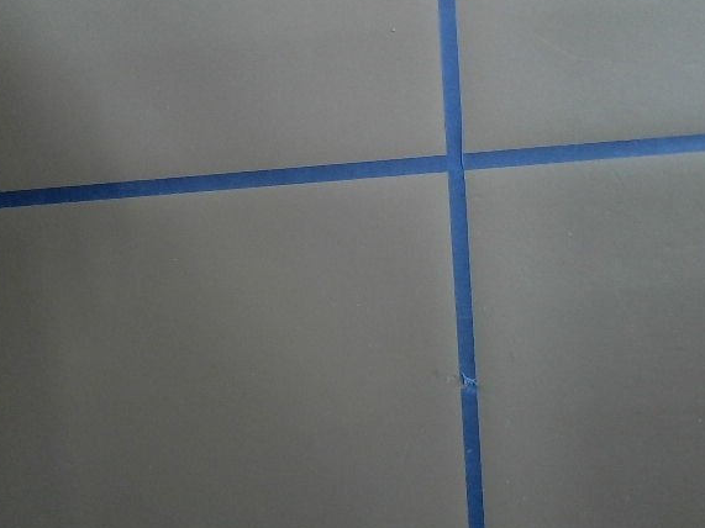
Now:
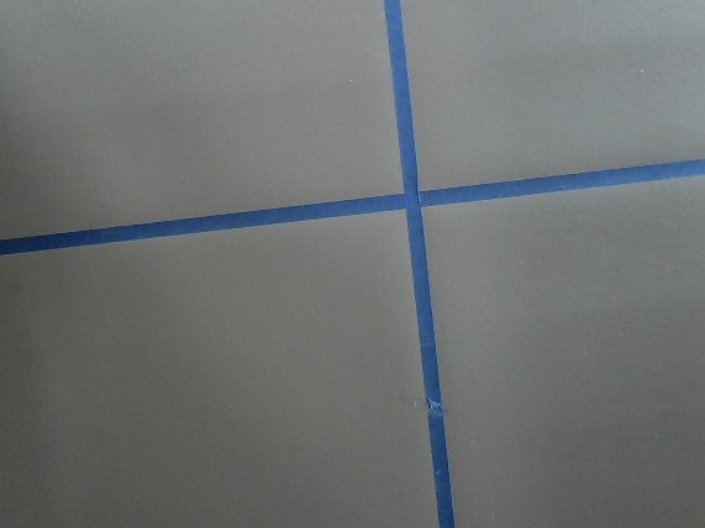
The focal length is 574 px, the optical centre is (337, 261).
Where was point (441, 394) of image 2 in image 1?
[476, 370]
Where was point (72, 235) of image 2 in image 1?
[88, 188]
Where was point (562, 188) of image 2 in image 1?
[617, 154]
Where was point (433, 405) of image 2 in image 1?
[468, 381]
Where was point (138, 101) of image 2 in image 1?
[162, 45]
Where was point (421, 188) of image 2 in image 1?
[465, 149]
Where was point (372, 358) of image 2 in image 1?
[404, 330]
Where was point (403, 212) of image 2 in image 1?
[444, 175]
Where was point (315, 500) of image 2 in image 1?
[338, 475]
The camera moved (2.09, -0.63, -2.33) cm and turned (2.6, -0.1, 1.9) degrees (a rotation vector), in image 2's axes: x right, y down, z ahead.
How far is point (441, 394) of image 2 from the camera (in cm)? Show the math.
Match in image 1: (476, 370)
Lens distortion: small
With the camera's turn undone = (476, 370) rotated by (-2.6, 0.1, -1.9) degrees = (482, 393)
Shift in x = 482 - 441 = 41 px
Pixels from centre = 482 - 337 = 145 px
Depth = (focal length * move right - pixels from centre * move ahead) / shift = (574 * 2.09 - 145 * (-2.33)) / 41 = (1199.66 - (-337.85)) / 41 = 1537.51 / 41 = 37.5 cm
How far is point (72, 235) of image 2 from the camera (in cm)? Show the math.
Match in image 1: (88, 188)
Lens distortion: small
With the camera's turn undone = (88, 188) rotated by (-2.6, 0.1, -1.9) degrees = (88, 223)
Shift in x = 88 - 72 = 16 px
Pixels from centre = 88 - 337 = -249 px
Depth = (focal length * move right - pixels from centre * move ahead) / shift = (574 * 2.09 - (-249) * (-2.33)) / 16 = (1199.66 - 580.17) / 16 = 619.49 / 16 = 38.7 cm
